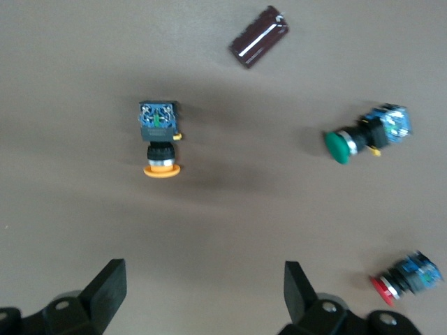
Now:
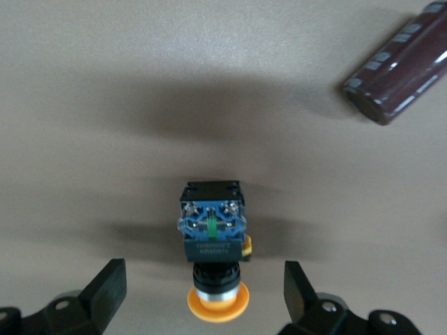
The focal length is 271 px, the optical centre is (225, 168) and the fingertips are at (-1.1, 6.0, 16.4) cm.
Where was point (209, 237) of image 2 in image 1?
[155, 126]
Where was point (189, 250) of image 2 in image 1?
[143, 133]
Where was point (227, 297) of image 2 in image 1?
[166, 164]
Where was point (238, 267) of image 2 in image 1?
[173, 149]
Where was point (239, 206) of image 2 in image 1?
[171, 109]
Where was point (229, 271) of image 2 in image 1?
[166, 149]
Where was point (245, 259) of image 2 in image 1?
[175, 142]
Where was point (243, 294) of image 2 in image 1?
[176, 166]
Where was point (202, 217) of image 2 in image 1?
[151, 114]
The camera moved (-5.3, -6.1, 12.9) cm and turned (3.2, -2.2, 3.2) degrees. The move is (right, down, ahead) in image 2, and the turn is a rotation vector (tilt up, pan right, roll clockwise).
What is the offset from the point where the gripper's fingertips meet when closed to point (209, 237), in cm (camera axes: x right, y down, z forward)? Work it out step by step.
Match in image 1: (155, 126)
Lens distortion: small
Without the rotation = (155, 126) rotated by (-3.2, 2.2, -3.2) degrees = (165, 145)
Parallax in y = 145 - 237 = -92 px
Pixels from centre = 145 - 168 = -23 px
Depth = (focal length · move down - pixels from centre · move ahead) / parallax = (271 · (-6.1) - (-23) · 12.9) / (-92) = (-1653.1 - (-296.7)) / (-92) = -1356.4 / (-92) = 14.7 cm
Right of the camera = (x - centre x) · depth / focal length = (209 - 225) · 14.7 / 271 = -0.9 cm
Down from the camera = (y - centre y) · depth / focal length = (237 - 168) · 14.7 / 271 = 3.7 cm
Offset = (right, down, depth) - fingertips = (-0.9, 3.7, 14.7) - (-1.1, 6.0, 16.4) = (0.2, -2.3, -1.7) cm
Between the fingers? no
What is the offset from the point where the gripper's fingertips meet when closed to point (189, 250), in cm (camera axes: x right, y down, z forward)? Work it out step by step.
Match in image 1: (143, 133)
Lens distortion: small
Without the rotation = (143, 133) rotated by (-3.2, 2.2, -3.2) degrees = (153, 153)
Parallax in y = 153 - 250 = -97 px
Pixels from centre = 153 - 168 = -15 px
Depth = (focal length · move down - pixels from centre · move ahead) / parallax = (271 · (-6.1) - (-15) · 12.9) / (-97) = (-1653.1 - (-193.5)) / (-97) = -1459.6 / (-97) = 15.0 cm
Right of the camera = (x - centre x) · depth / focal length = (189 - 225) · 15.0 / 271 = -2.0 cm
Down from the camera = (y - centre y) · depth / focal length = (250 - 168) · 15.0 / 271 = 4.5 cm
Offset = (right, down, depth) - fingertips = (-2.0, 4.5, 15.0) - (-1.1, 6.0, 16.4) = (-0.9, -1.5, -1.4) cm
Between the fingers? maybe
